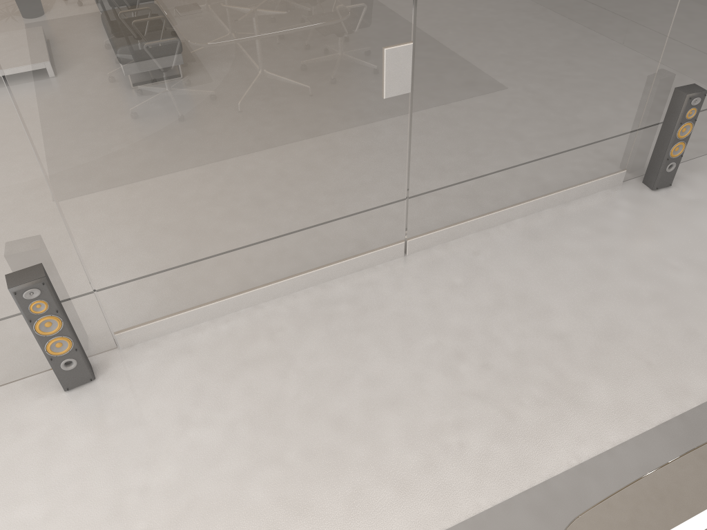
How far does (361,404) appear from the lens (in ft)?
9.65

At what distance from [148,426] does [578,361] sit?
2134mm

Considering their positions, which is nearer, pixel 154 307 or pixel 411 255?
pixel 154 307

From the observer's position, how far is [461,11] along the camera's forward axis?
2.88 m

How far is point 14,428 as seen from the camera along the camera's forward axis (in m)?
2.89

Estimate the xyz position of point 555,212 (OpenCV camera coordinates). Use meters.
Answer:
(1.33, -0.35, 4.04)

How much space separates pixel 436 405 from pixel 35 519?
1803mm

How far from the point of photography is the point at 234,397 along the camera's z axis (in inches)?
118

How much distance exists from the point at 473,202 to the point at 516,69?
0.83m

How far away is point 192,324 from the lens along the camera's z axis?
334 cm

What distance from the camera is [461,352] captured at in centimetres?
317

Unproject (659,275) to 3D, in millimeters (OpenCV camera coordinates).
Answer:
(1778, 62, 3563)

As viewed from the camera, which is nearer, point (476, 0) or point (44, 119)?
point (44, 119)

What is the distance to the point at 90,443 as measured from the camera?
282 centimetres

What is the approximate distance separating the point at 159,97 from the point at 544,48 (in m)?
1.99

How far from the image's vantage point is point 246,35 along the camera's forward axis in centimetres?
252

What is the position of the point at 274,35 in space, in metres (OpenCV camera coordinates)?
(-0.33, -0.96, 2.57)

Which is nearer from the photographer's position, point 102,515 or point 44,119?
point 44,119

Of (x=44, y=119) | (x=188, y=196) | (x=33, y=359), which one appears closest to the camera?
(x=44, y=119)

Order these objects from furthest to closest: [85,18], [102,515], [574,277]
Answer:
[574,277] > [102,515] > [85,18]

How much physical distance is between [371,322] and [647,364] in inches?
55.8

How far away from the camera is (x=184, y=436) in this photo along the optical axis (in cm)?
283

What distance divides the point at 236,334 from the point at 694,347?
7.85 ft
